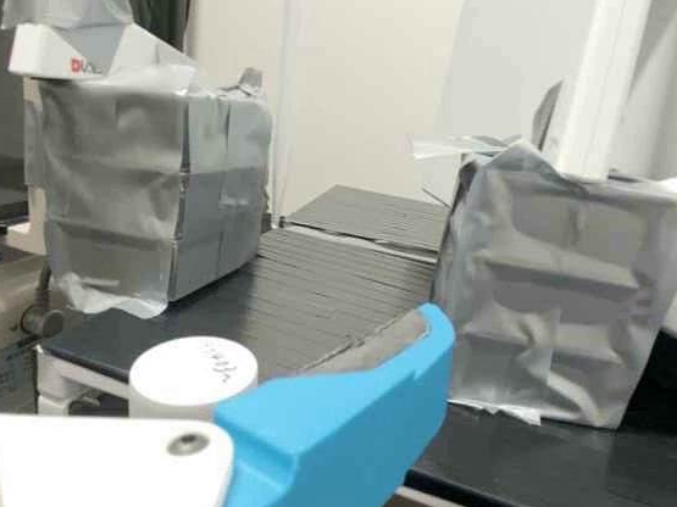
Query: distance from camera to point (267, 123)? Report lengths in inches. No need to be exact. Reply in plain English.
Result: The distance from the camera to point (267, 123) is 14 in.
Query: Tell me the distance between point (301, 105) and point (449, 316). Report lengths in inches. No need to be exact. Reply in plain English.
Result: The distance of point (301, 105) from point (449, 316) is about 40 in.
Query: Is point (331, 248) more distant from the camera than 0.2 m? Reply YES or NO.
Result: YES
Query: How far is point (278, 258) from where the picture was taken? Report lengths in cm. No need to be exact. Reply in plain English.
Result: Point (278, 258) has a depth from the camera of 41 cm.
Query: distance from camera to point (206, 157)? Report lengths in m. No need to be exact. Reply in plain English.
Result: The range from the camera to point (206, 157) is 0.29 m.
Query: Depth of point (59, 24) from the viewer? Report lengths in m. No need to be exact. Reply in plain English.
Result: The distance from the camera to point (59, 24) is 0.27 m.
